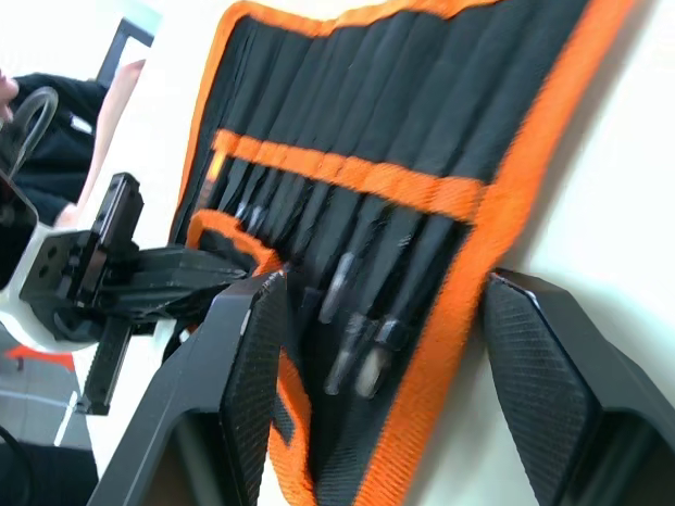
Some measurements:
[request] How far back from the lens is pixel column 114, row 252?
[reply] Somewhere near 7.6 in.
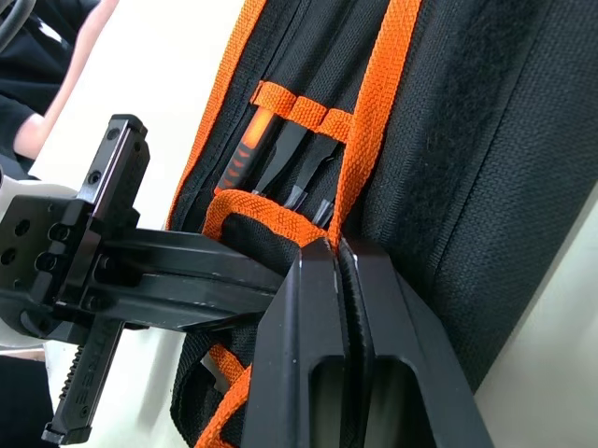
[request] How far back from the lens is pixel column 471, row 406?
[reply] Somewhere near 2.1 in.
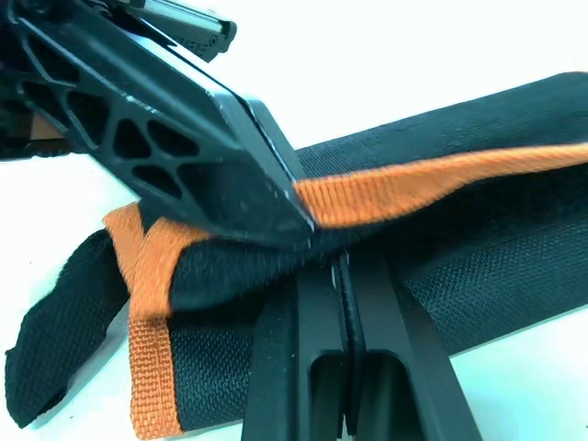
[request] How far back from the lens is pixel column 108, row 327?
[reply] Somewhere near 4.1 in.
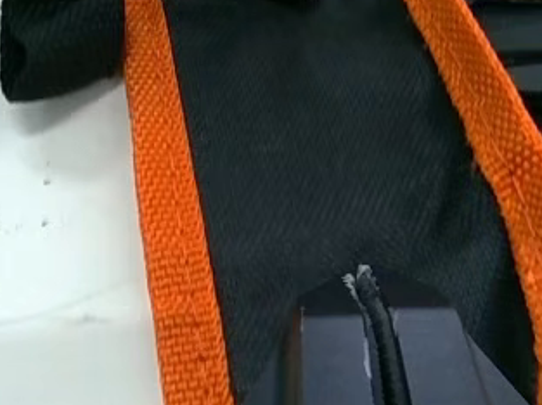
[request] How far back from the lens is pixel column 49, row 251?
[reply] Somewhere near 4.7 in.
